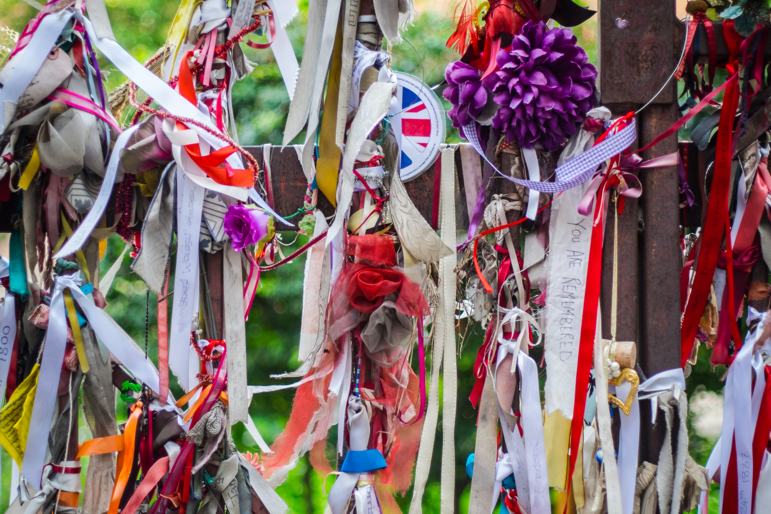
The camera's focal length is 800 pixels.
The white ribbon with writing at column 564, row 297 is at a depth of eighty-three centimetres.
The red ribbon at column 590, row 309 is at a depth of eighty-one centimetres.
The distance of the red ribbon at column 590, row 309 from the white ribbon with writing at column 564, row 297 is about three centimetres.
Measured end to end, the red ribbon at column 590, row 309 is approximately thirty-eight centimetres.
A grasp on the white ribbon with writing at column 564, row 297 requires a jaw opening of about four centimetres.
